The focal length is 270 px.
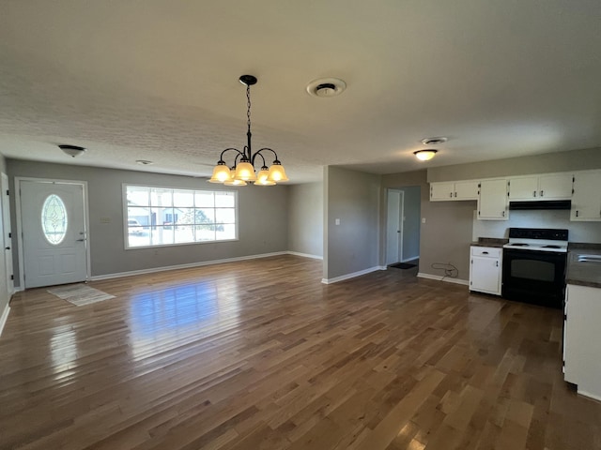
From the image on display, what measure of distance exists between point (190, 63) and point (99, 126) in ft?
6.61

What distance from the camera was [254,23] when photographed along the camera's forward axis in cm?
139

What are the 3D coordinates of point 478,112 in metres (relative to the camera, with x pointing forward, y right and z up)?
(2.55, 1.71, 1.09)

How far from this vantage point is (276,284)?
5602 mm

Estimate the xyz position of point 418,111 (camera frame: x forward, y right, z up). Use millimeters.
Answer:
(2537, 1126, 1090)

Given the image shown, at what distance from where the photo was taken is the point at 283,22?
54.4 inches

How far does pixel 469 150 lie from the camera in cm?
411

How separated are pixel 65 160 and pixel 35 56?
4.59 metres

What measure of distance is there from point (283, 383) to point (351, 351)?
90 centimetres

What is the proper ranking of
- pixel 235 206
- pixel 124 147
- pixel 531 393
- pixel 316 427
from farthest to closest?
1. pixel 235 206
2. pixel 124 147
3. pixel 531 393
4. pixel 316 427

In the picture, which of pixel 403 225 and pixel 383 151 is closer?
pixel 383 151

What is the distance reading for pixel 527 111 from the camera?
99.7 inches

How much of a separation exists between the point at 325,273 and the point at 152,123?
13.6 feet

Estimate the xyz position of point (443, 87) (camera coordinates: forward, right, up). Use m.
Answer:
(2.06, 1.11, 1.07)

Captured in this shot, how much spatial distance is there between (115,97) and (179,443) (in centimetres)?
269

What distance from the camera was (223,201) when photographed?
8172mm

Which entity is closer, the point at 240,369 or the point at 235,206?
the point at 240,369

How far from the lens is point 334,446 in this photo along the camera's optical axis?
1701mm

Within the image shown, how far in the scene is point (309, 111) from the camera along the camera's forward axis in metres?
2.55

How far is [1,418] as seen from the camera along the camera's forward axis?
6.40 ft

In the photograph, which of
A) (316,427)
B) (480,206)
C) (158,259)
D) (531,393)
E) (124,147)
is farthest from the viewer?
(158,259)

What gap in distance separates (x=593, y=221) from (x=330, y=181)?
429 centimetres

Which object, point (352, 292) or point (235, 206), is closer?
point (352, 292)
